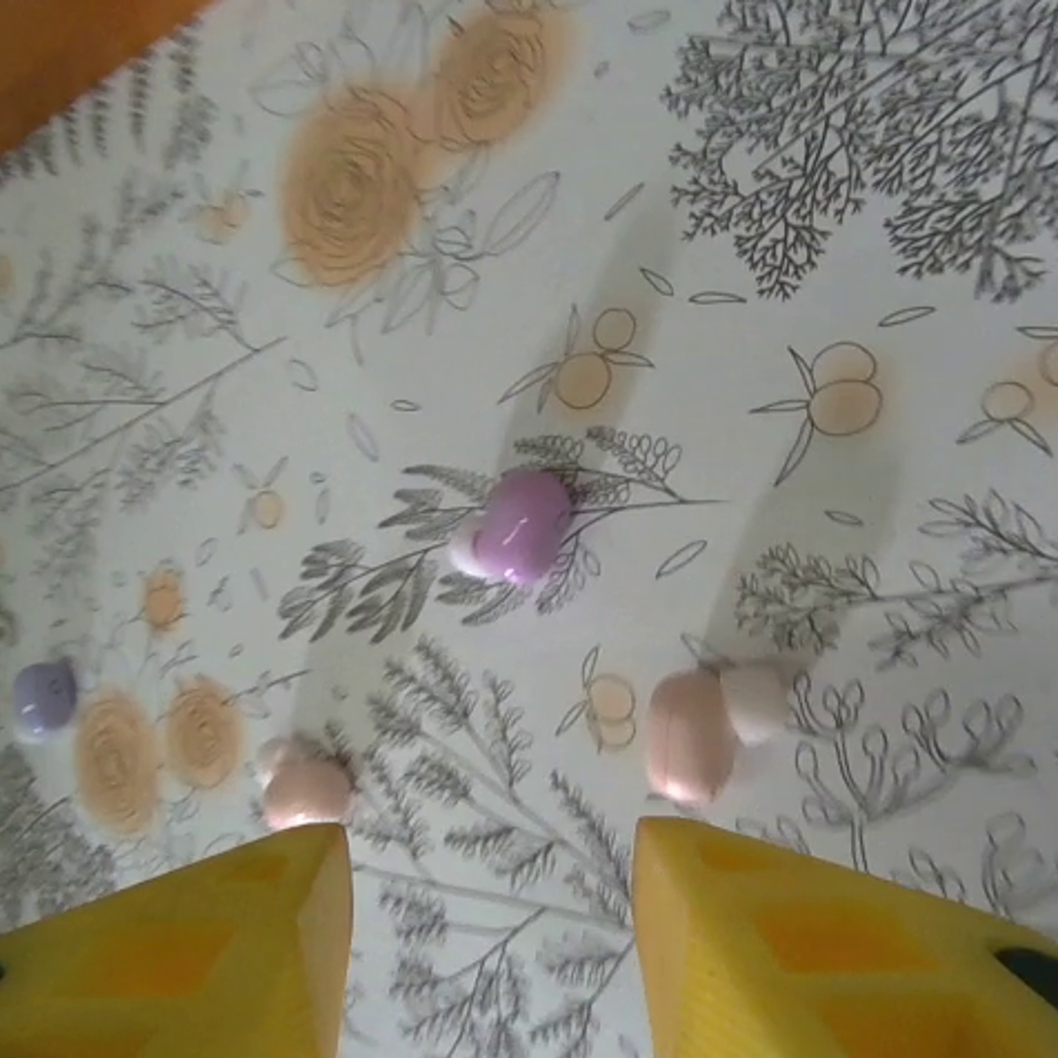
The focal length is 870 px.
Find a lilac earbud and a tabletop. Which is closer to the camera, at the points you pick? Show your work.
Lilac earbud: at (514, 525), depth ≈ 15.8 cm
Tabletop: at (921, 290), depth ≈ 13.3 cm
Compare the depths: 13.3 < 15.8
Closer to the camera: tabletop
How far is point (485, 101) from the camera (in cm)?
17.7
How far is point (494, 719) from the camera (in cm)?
17.7
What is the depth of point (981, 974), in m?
0.060
